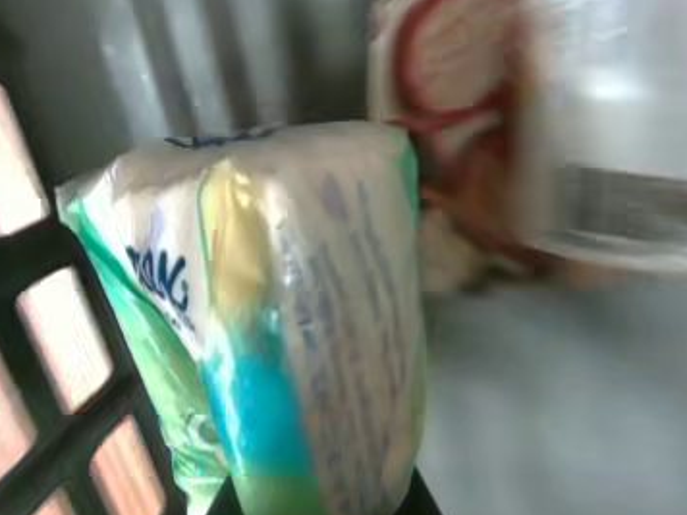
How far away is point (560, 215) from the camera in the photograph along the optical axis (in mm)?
83

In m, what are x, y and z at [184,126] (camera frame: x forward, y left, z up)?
(0.123, 0.031, 0.026)

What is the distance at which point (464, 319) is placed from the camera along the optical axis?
0.13 m

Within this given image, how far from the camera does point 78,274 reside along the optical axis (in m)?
0.12

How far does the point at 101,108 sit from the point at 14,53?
0.71 inches

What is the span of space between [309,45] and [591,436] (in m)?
0.10

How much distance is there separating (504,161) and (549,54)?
15 millimetres

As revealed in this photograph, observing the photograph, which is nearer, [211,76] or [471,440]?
[211,76]

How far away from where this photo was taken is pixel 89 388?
12.1 centimetres

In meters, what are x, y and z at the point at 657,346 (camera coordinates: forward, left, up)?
(0.121, -0.060, -0.017)

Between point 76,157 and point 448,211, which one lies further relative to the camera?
point 76,157

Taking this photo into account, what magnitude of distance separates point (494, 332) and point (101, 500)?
8.5 cm

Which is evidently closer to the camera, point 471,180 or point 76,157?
point 471,180

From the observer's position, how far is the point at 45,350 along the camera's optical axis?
0.11 meters

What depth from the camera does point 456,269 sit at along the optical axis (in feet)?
0.34

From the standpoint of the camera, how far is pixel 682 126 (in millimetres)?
68

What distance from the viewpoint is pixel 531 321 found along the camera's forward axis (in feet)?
0.41

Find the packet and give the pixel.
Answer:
[278, 307]
